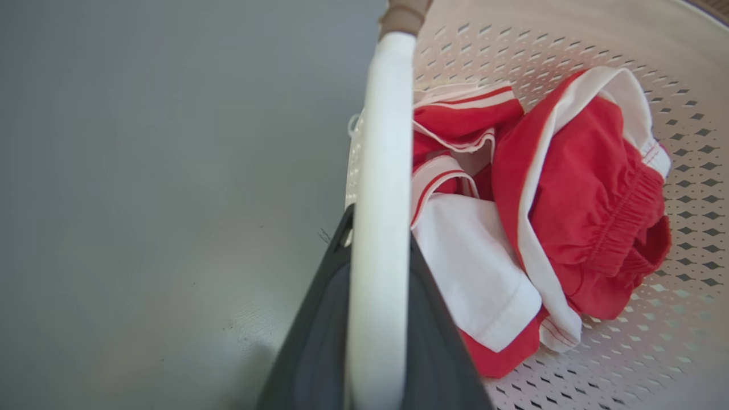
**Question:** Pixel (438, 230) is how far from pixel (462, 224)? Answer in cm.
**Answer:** Around 1.5 centimeters

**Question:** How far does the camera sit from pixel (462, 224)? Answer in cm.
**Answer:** Around 16.8 centimeters

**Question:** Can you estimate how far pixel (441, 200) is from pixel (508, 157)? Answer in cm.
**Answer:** Around 5.1 centimeters

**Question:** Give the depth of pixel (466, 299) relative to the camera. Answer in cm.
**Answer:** Around 16.8 centimeters

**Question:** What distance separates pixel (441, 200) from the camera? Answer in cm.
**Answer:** Around 17.4 centimeters

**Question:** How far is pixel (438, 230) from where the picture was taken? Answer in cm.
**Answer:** Around 17.1 centimeters

